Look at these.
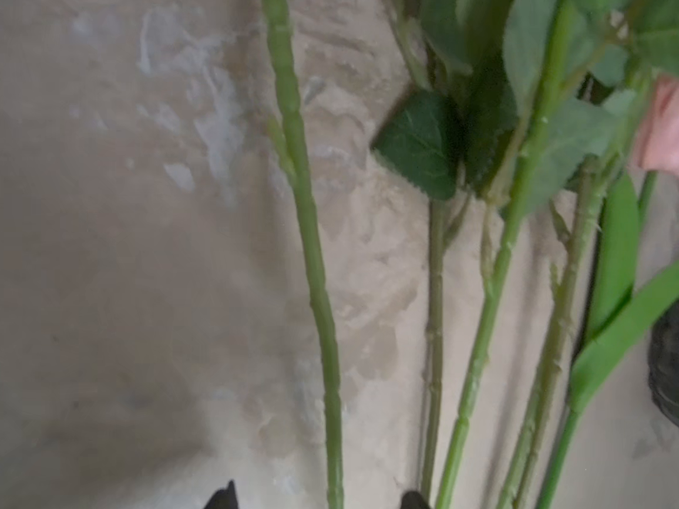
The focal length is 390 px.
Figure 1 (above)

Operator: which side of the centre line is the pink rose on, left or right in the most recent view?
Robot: Right
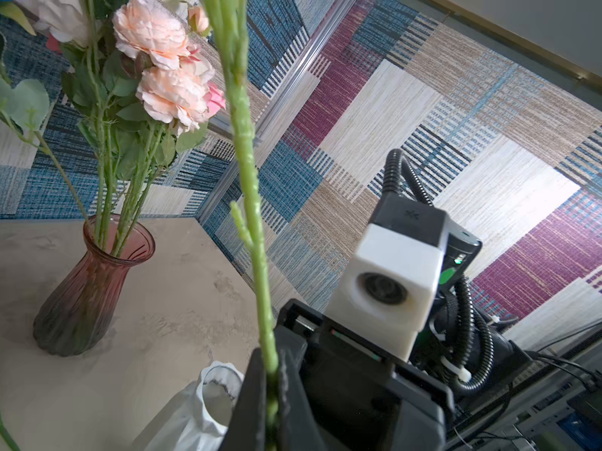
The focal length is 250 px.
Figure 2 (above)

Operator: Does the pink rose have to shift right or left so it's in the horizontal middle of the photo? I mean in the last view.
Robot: Right
